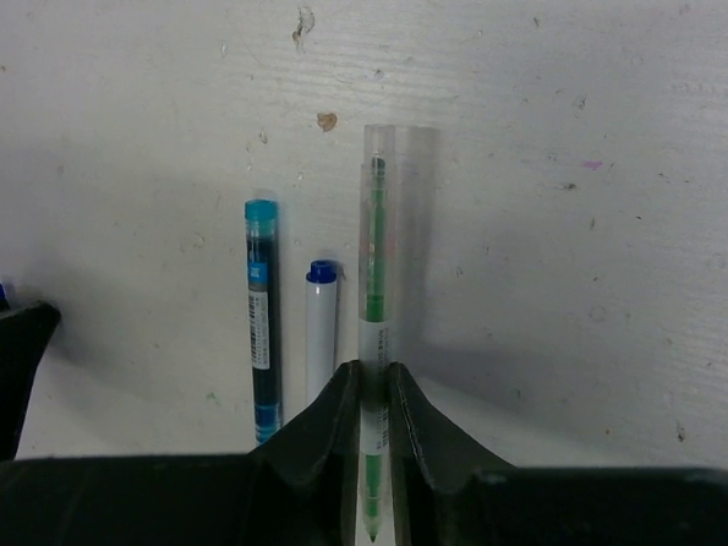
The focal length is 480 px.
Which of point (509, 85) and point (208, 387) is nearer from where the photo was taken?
point (509, 85)

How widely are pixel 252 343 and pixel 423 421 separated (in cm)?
9.2

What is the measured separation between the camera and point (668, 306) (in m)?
0.118

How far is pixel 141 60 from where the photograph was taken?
165 millimetres

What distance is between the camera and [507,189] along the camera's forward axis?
127mm

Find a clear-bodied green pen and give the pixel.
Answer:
(375, 256)

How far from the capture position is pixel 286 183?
15.5 centimetres

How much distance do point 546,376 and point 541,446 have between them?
0.96 inches

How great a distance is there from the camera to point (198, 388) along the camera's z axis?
20.4 centimetres

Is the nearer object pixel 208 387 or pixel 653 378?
pixel 653 378

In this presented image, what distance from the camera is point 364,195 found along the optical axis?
0.140m

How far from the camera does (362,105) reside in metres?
0.137

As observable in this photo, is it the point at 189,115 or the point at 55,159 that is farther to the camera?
the point at 55,159

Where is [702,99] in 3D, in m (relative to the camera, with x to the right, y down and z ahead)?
(0.075, -0.038, 0.103)

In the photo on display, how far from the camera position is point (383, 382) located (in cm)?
14.3

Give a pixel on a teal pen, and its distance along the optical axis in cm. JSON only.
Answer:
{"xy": [261, 305], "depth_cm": 16.5}

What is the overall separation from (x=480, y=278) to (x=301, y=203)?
0.061m

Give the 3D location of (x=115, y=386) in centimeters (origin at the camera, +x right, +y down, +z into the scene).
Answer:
(-11.7, 5.4, 22.9)
